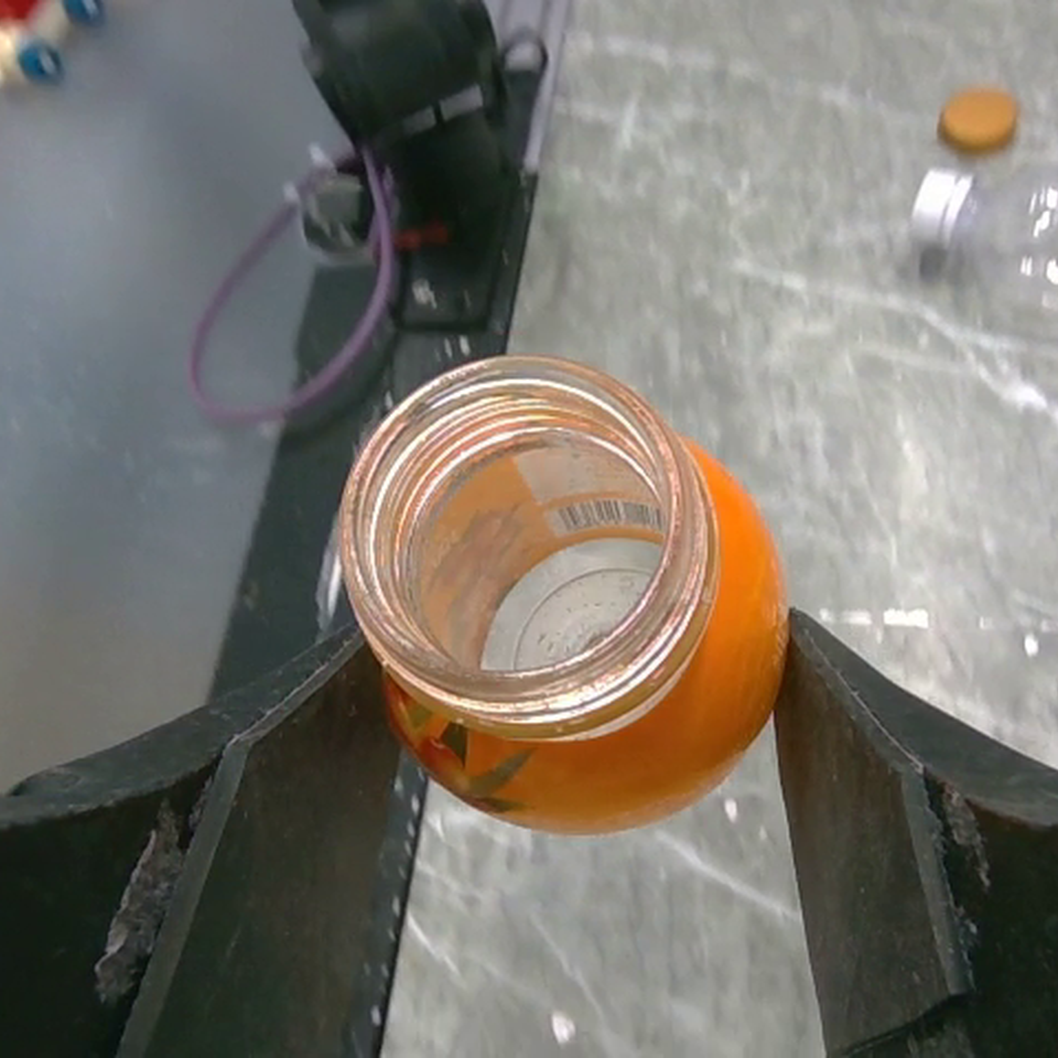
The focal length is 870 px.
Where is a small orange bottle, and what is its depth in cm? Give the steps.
Position in the image: (565, 578)
Edges: (493, 359), (644, 822)
Span in the image = √((644 − 493)² + (822 − 359)²) = 487 px
Real span ≈ 5.9 cm
Distance = focal length × real span / span in the image = 870 × 5.9 / 487 = 10.5 cm
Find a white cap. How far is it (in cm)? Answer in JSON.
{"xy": [942, 197], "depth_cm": 40.7}
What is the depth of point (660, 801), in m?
0.11
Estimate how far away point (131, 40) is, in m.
0.65
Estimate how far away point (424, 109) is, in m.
0.41
